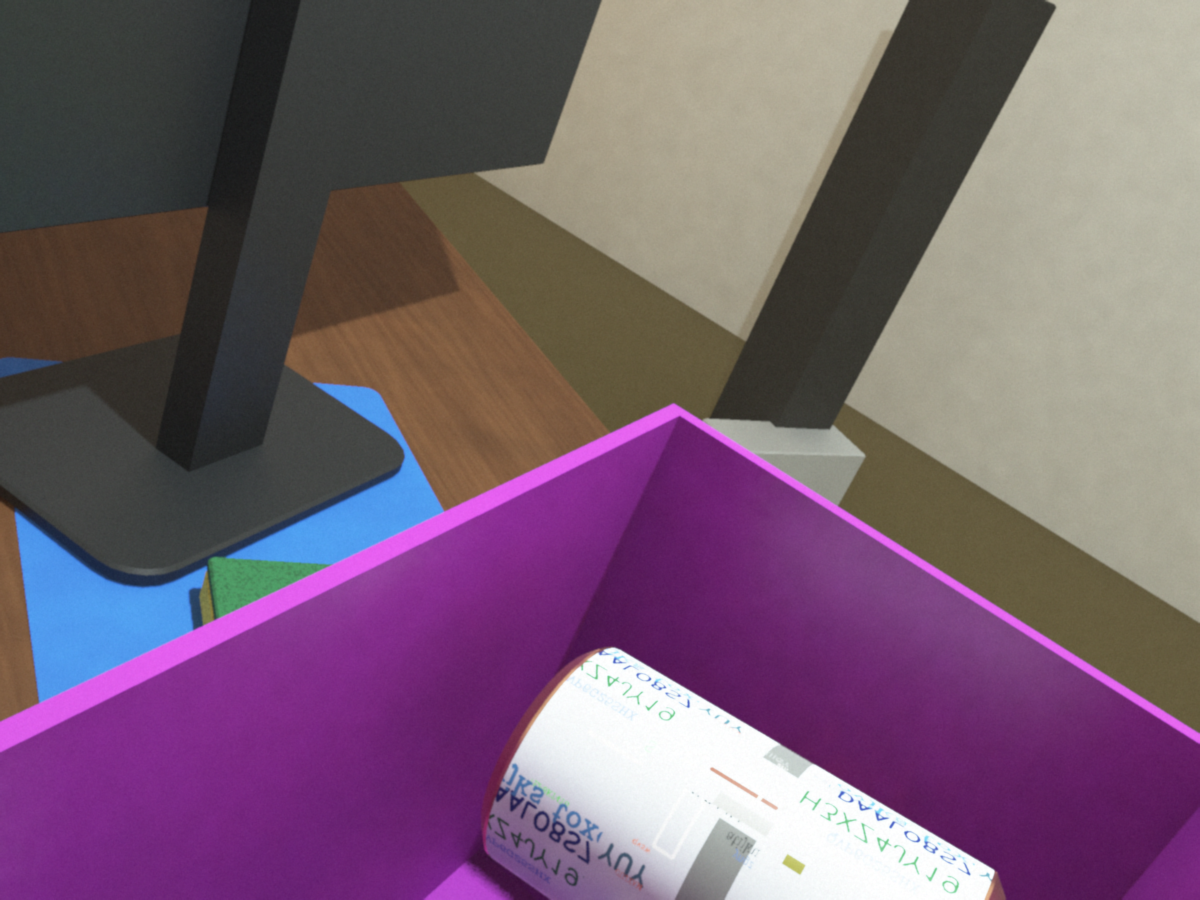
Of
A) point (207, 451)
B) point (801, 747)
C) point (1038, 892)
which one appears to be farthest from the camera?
point (207, 451)

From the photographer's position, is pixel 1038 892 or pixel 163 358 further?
pixel 163 358

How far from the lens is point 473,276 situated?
39.84 inches

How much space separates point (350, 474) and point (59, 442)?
0.501 feet

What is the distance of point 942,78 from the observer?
239.7 cm

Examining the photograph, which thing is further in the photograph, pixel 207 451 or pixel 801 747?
pixel 207 451

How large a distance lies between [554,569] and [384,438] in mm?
372

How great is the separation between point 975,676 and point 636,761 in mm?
124

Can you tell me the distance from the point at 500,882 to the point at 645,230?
3580 millimetres

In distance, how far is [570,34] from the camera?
30.12 inches

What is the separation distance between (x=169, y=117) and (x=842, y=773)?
0.388 m

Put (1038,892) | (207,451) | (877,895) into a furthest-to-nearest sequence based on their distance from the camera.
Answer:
(207,451)
(1038,892)
(877,895)

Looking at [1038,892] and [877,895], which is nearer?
[877,895]

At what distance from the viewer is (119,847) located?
9.16 inches

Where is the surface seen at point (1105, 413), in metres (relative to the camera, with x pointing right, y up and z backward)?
(1.410, 0.102, -3.253)

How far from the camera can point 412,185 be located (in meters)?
3.912

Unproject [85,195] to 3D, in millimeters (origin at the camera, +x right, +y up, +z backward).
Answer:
(-217, 108, -492)

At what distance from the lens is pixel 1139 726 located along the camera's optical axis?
1.094 feet

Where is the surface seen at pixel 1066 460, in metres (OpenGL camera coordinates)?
(1.336, -0.030, -3.338)

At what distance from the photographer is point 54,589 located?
1.719 feet

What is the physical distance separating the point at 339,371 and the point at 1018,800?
1.802ft

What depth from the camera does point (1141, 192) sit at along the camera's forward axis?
10.115 ft

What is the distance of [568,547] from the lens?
1.193 ft
